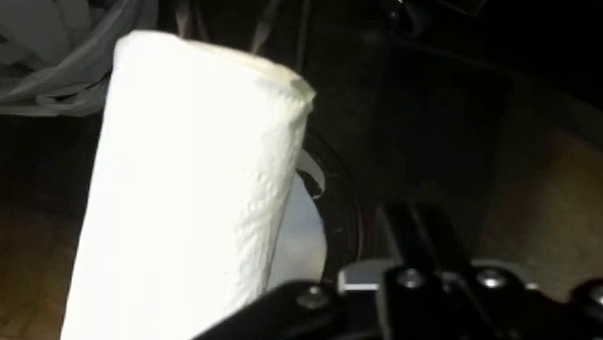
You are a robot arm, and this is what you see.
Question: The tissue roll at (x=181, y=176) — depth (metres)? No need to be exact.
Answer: 0.18 m

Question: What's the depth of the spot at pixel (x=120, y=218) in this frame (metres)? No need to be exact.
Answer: 0.18 m

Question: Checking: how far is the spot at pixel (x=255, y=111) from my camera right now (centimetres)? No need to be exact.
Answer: 18 cm

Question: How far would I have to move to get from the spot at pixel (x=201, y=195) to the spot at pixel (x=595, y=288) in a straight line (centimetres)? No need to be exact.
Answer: 10 cm

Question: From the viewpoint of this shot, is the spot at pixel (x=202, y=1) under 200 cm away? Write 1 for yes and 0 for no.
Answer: 1

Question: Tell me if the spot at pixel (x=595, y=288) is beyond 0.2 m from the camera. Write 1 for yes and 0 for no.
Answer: 0

